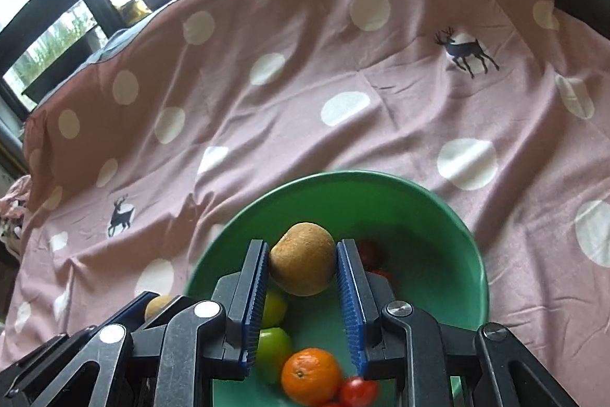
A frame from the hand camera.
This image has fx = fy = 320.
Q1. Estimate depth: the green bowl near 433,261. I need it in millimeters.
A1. Approx. 220 millimeters

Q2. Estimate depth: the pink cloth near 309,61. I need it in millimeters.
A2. Approx. 502 millimeters

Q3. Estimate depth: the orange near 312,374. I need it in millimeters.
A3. Approx. 180 millimeters

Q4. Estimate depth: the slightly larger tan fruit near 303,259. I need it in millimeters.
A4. Approx. 110 millimeters

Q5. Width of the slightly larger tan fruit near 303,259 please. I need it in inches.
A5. Approx. 0.9 inches

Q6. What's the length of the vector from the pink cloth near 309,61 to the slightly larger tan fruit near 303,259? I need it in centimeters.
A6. Approx. 44.1 centimeters

